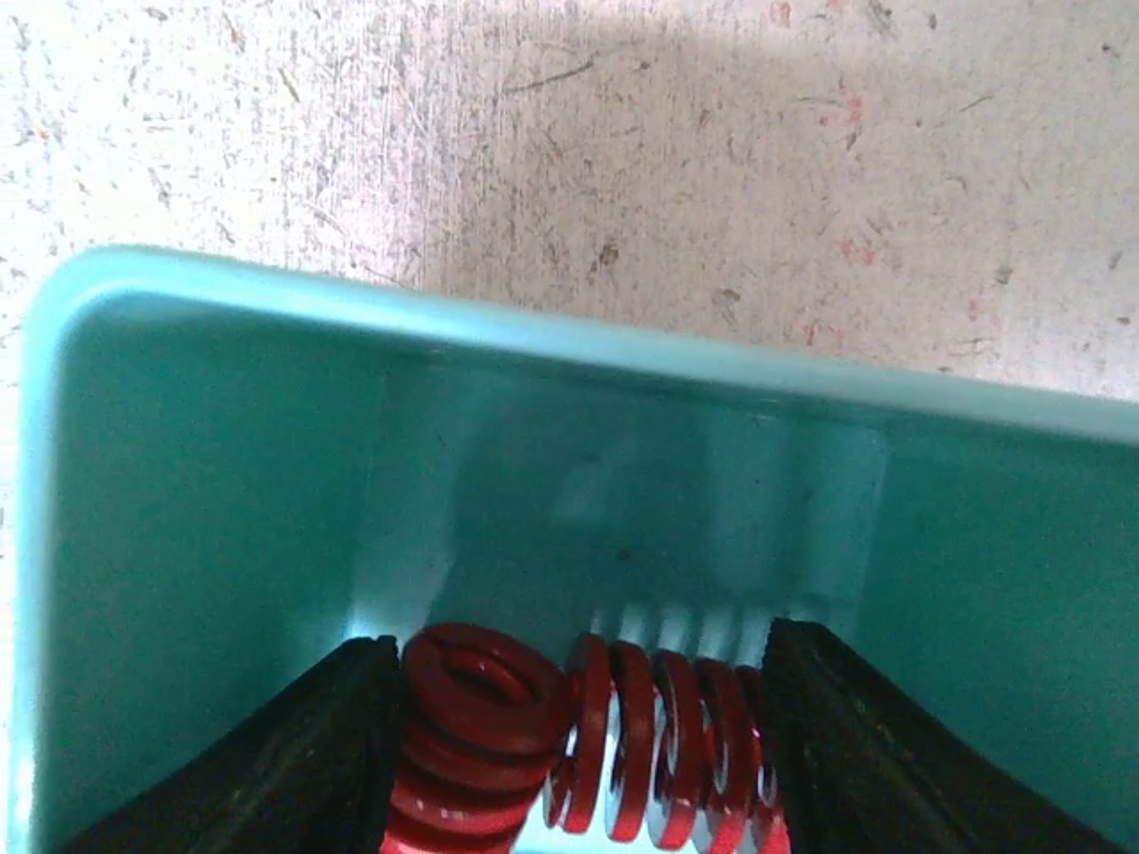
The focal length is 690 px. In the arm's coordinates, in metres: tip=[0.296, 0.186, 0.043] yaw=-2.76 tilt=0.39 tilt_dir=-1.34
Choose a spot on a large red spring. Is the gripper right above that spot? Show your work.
Large red spring: at (504, 730)
Going straight down, the gripper lands at: (563, 593)
Gap right in the picture ≈ -0.009 m
Gap up in the picture ≈ -0.010 m
Picture right, in the arm's axes = (cos(yaw), sin(yaw)) = (cos(-2.76), sin(-2.76)) = (-0.928, -0.372)
Picture up, in the arm's axes = (-sin(yaw), cos(yaw)) = (0.372, -0.928)
Move = gap right × picture right + gap up × picture up = -0.009 × (-0.928, -0.372) + (-0.010) × (0.372, -0.928) = (0.005, 0.013) m
Target = tip + move = (0.296, 0.186) + (0.005, 0.013) = (0.301, 0.199) m
Length of the move = √(0.005² + 0.013²) = 0.014 m
Lined up (within 0.02 m)? 0.014 < 0.02, so yes
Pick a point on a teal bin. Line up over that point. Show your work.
Teal bin: at (278, 463)
Going straight down, the gripper lands at: (563, 593)
Gap right in the picture ≈ -0.037 m
Gap up in the picture ≈ 0.030 m
Picture right, in the arm's axes = (cos(yaw), sin(yaw)) = (cos(-2.76), sin(-2.76)) = (-0.928, -0.372)
Picture up, in the arm's axes = (-sin(yaw), cos(yaw)) = (0.372, -0.928)
Move = gap right × picture right + gap up × picture up = -0.037 × (-0.928, -0.372) + 0.030 × (0.372, -0.928) = (0.045, -0.014) m
Target = tip + move = (0.296, 0.186) + (0.045, -0.014) = (0.341, 0.172) m
Length of the move = √(0.045² + (-0.014)²) = 0.047 m
Lined up before moving (within 0.02 m)? 0.047 ≥ 0.02, so no
